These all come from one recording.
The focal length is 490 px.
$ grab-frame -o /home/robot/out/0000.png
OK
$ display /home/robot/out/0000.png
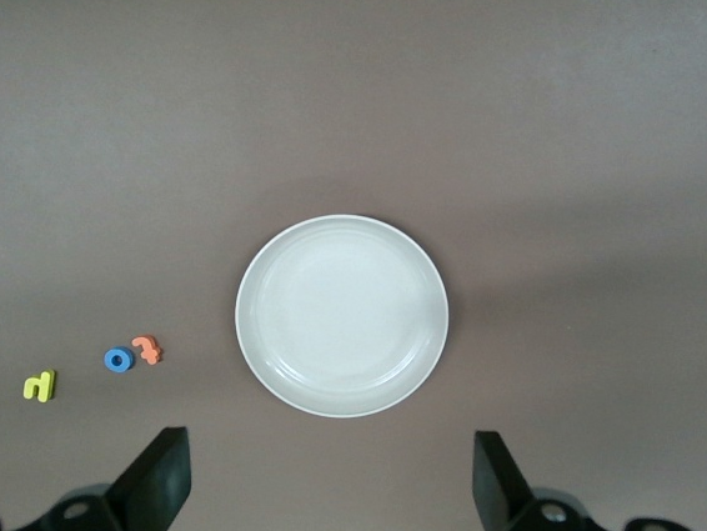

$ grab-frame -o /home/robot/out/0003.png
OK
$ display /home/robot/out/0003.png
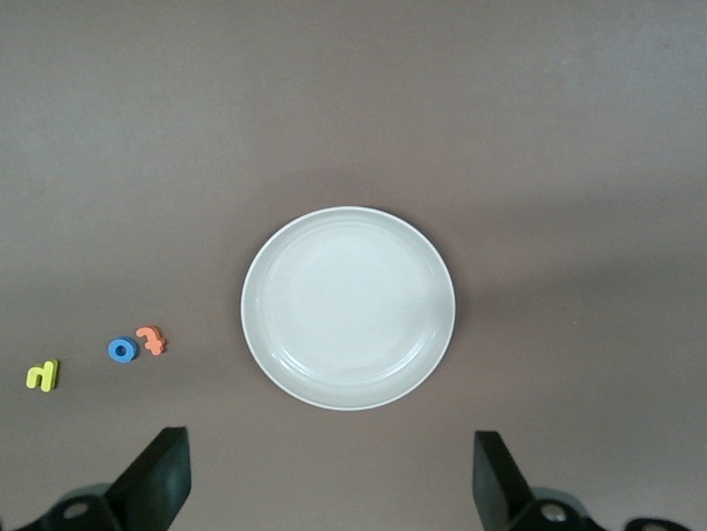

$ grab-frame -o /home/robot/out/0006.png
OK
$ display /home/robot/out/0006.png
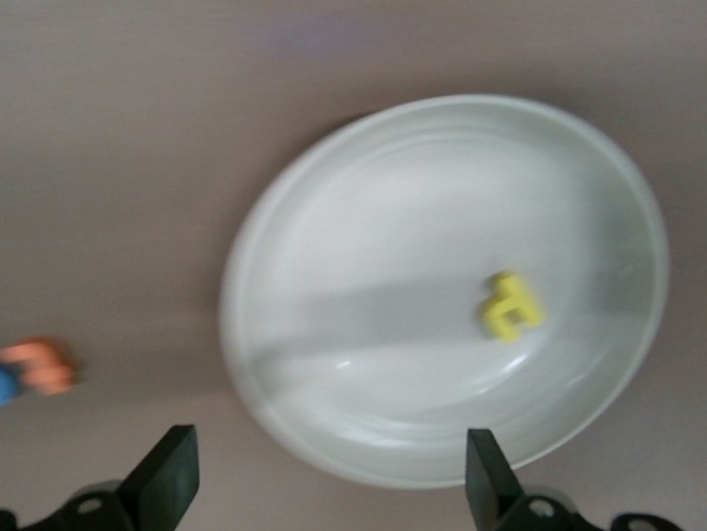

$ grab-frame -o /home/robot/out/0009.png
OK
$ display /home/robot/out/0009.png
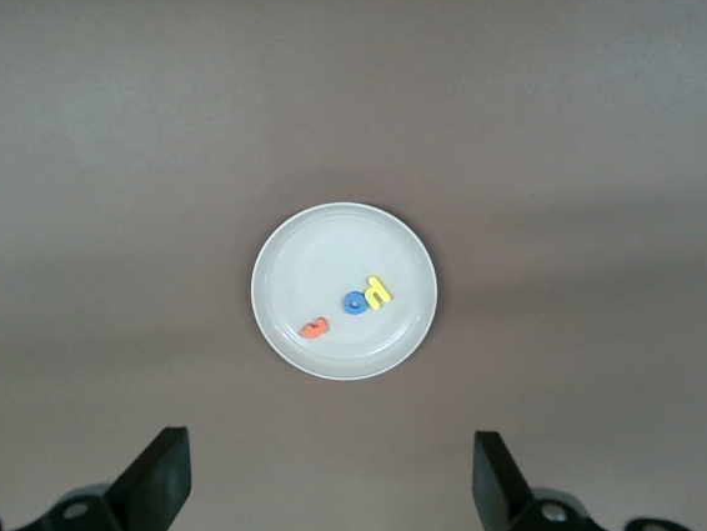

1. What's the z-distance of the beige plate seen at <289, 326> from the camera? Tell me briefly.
Looks like 54.6cm.
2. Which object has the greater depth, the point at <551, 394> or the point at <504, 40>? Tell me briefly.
The farther one is the point at <551, 394>.
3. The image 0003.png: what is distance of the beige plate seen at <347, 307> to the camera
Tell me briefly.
The beige plate seen at <347, 307> sits about 46.9cm away.
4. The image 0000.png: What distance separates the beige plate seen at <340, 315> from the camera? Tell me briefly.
The beige plate seen at <340, 315> sits about 47.2cm away.
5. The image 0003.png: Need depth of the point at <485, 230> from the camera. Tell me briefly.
I'd estimate 45.5cm.
